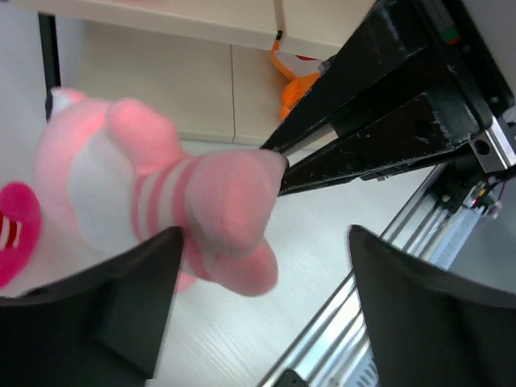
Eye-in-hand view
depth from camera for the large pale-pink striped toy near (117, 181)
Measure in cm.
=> 16.1 cm
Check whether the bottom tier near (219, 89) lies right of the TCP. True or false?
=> False
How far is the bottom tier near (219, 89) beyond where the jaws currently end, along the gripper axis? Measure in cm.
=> 38.2 cm
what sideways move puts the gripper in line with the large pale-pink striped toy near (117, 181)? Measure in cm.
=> Left: 7.6 cm
